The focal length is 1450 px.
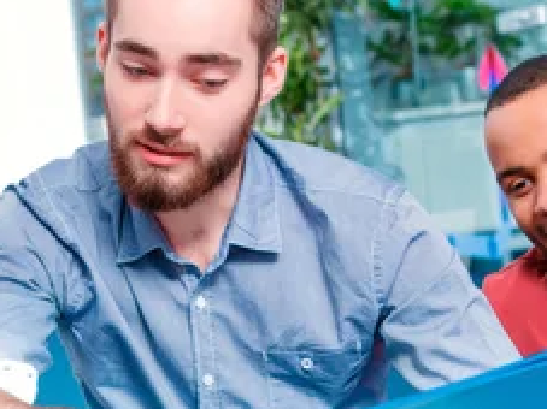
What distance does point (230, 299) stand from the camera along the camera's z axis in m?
1.80

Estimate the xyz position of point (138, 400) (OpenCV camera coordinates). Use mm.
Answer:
(-170, 249, 1820)

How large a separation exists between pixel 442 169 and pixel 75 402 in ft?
5.43

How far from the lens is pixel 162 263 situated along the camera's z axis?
1790 mm

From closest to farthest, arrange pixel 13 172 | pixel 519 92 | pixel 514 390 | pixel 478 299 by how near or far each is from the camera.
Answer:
pixel 514 390, pixel 478 299, pixel 519 92, pixel 13 172

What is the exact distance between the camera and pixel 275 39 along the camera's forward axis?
6.12ft

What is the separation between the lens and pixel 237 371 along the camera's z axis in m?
1.79

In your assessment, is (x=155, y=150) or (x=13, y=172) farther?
(x=13, y=172)

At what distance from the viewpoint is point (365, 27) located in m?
5.95

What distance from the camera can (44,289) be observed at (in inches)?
68.4

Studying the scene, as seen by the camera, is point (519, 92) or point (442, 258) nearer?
point (442, 258)

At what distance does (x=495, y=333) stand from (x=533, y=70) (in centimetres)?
52

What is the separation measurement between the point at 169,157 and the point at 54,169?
8.0 inches

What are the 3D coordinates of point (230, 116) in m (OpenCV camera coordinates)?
(-0.05, -0.11, 1.76)

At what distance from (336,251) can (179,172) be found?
22cm

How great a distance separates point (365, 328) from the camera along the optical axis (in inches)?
70.8

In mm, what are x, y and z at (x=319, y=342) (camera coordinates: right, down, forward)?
(56, 170, 1784)

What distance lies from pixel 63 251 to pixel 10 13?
3.59 m

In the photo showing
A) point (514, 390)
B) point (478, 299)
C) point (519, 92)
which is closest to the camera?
point (514, 390)

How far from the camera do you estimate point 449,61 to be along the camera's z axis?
205 inches

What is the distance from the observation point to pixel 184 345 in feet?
5.84

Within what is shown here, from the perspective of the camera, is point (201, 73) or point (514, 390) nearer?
point (514, 390)

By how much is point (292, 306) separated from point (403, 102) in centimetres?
389
